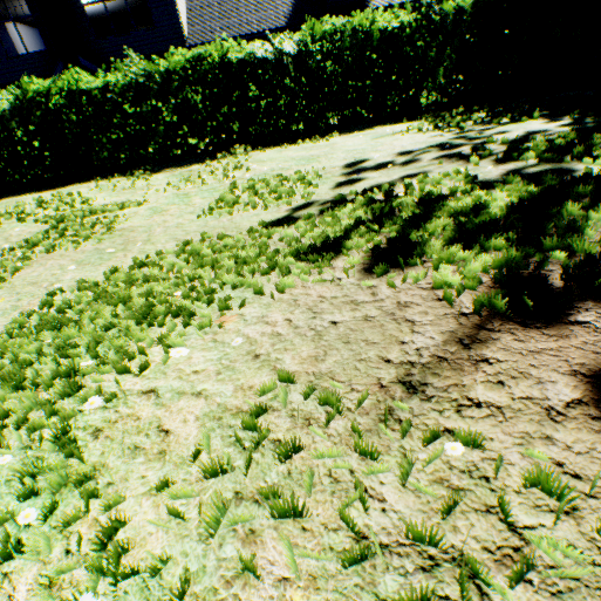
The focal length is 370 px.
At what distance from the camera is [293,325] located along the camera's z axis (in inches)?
83.2

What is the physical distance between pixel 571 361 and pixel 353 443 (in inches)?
37.9

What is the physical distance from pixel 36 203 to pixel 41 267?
13.5 feet

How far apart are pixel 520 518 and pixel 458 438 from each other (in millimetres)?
252

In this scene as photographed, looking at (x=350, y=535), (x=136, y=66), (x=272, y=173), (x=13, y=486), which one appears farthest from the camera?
(x=136, y=66)

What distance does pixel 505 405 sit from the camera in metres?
1.33

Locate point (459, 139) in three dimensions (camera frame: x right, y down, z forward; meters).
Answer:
(2.37, -2.36, 5.68)

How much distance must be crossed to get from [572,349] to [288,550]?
4.56ft

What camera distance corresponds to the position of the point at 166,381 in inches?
74.1

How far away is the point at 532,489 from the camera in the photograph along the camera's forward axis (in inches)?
40.7

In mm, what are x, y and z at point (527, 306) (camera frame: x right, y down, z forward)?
(1094, 32, 1780)

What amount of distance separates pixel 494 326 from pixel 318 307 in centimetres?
96

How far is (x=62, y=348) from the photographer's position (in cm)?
237

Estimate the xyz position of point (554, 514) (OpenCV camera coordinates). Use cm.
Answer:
(69, 58, 96)

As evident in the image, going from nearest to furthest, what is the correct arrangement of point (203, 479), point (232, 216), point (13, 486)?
point (203, 479) → point (13, 486) → point (232, 216)

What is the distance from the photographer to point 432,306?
2038 mm

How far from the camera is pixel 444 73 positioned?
1013 cm

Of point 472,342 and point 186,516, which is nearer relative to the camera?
point 186,516

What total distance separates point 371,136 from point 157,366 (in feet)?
23.7

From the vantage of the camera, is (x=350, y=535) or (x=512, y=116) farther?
(x=512, y=116)

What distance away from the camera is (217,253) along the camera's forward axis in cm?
357

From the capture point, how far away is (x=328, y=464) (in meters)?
1.22

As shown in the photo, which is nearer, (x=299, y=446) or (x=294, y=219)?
(x=299, y=446)
